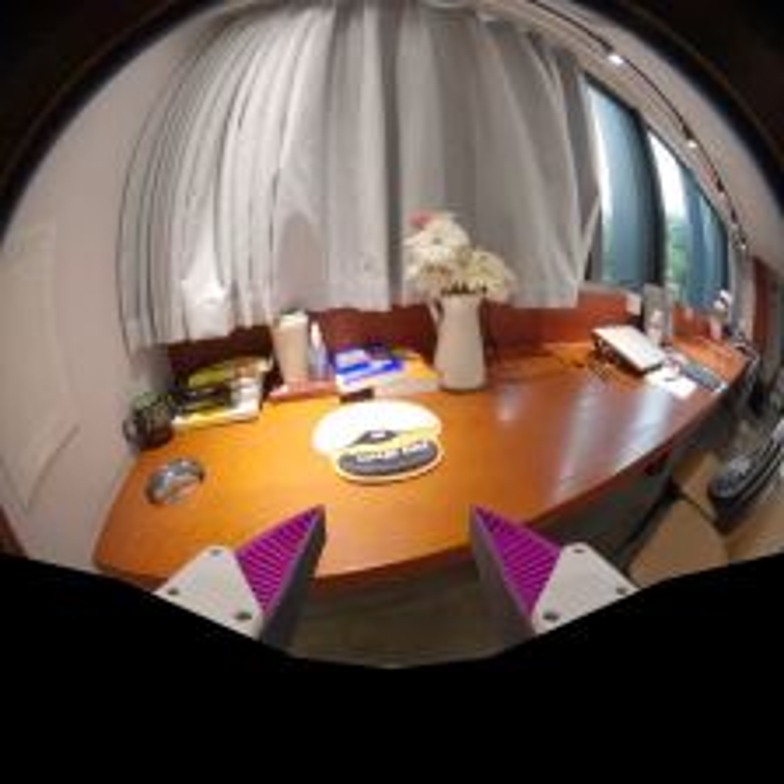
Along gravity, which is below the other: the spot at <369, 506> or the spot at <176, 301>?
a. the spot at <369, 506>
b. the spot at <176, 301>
a. the spot at <369, 506>
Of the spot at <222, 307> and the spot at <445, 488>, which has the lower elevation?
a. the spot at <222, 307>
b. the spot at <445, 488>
b. the spot at <445, 488>
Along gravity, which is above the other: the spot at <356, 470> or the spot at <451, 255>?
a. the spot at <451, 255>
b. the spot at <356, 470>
a. the spot at <451, 255>
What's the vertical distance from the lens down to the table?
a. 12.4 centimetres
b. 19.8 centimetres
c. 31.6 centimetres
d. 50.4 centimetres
c. 31.6 centimetres
